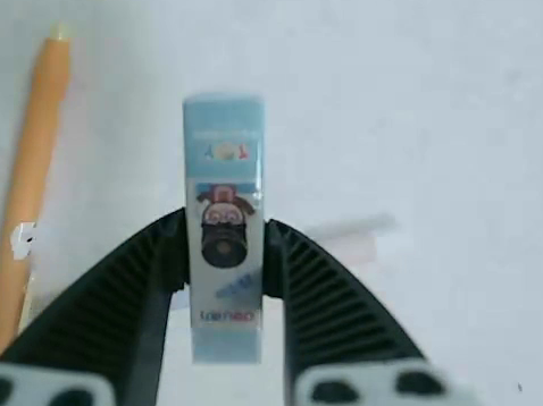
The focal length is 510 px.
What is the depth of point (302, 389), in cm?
7.9
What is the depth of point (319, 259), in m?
0.116
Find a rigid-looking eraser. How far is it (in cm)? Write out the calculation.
Location: (224, 165)
Opposite edges: (223, 95), (223, 362)
Apparent size = 362 - 95 = 267 px
Actual size ≈ 6.9 cm
Depth = focal length × actual size / apparent size = 510 × 6.9 / 267 = 13.2 cm
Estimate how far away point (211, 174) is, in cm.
12.2
